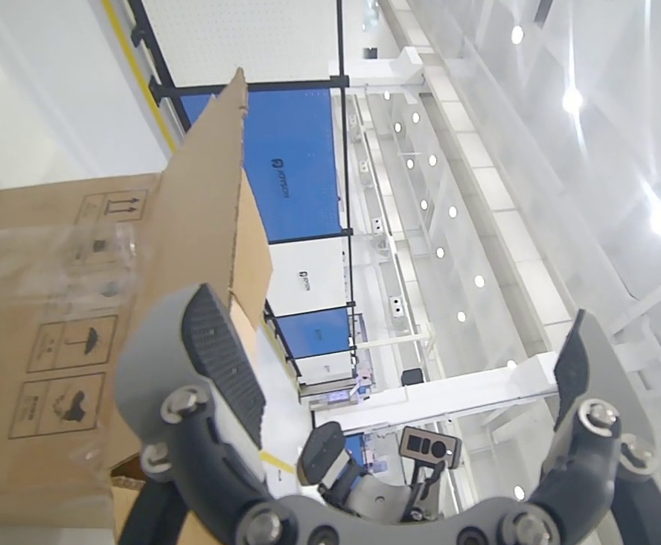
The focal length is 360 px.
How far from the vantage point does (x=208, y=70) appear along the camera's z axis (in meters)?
2.258

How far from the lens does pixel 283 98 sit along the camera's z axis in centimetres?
241.5

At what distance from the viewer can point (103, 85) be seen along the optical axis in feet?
5.917

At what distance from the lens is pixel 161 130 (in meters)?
2.373

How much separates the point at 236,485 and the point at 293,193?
3071mm

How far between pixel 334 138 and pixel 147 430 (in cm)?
280.1

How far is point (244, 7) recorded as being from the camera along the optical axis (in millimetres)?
2002

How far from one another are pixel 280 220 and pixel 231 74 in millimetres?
1250

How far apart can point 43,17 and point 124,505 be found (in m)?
1.863

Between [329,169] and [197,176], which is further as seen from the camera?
[329,169]

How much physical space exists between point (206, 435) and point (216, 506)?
0.014 meters

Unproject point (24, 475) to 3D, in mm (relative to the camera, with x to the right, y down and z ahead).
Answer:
(-163, 107, 201)

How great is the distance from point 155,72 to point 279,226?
1423 mm

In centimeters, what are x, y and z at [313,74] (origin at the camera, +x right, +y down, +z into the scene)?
(-10.1, -122.4, 229.6)

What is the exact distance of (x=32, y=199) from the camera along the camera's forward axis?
0.316 metres

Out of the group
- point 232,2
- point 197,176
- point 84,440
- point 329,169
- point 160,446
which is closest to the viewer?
point 160,446

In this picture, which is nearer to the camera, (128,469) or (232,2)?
(128,469)

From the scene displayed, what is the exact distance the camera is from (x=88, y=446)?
0.676 feet

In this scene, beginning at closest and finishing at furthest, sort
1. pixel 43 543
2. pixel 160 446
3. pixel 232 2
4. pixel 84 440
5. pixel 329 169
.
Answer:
1. pixel 160 446
2. pixel 84 440
3. pixel 43 543
4. pixel 232 2
5. pixel 329 169

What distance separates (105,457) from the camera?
0.201 meters

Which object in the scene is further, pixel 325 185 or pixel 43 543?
pixel 325 185

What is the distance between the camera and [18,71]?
1.286m

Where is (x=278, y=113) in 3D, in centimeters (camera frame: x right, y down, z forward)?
(-33.5, -104.9, 249.4)
